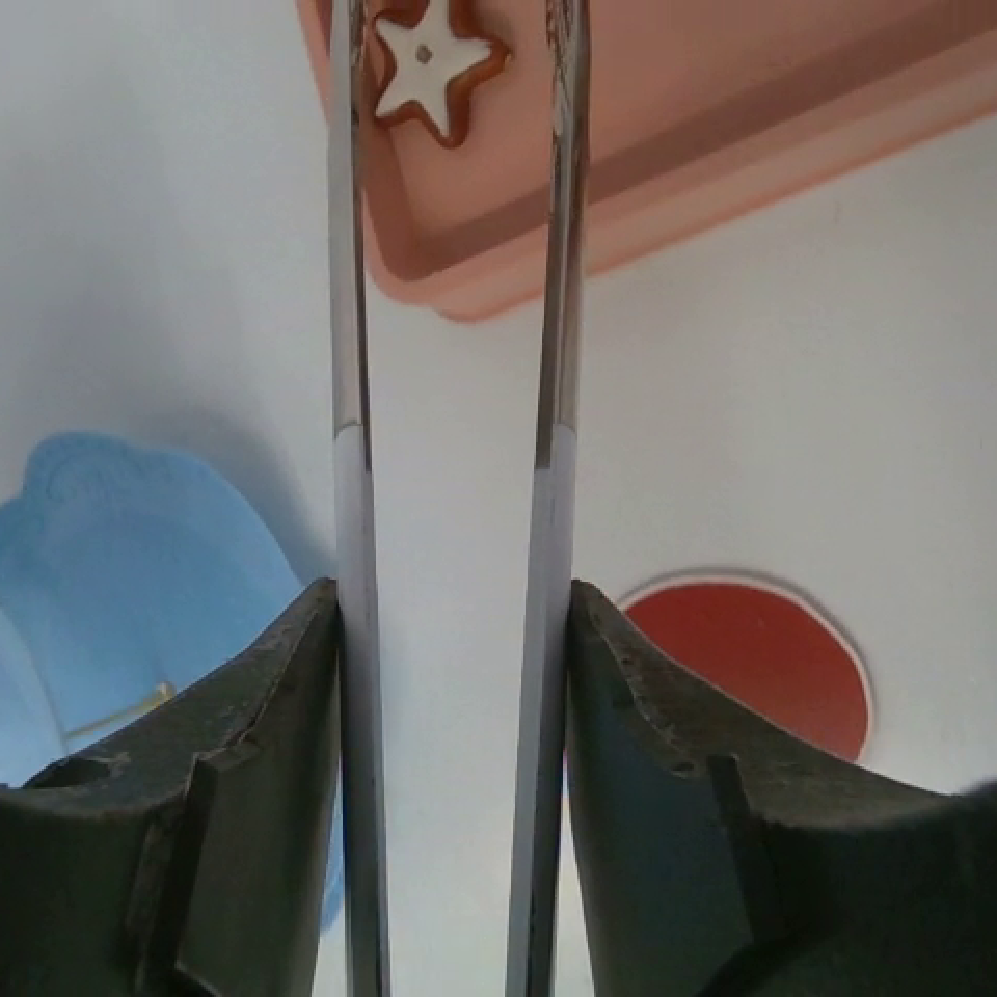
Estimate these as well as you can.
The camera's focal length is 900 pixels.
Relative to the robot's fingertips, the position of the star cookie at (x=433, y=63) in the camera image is higher.
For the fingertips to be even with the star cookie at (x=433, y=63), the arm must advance 0.191 metres.
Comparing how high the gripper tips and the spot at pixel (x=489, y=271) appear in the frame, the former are lower.
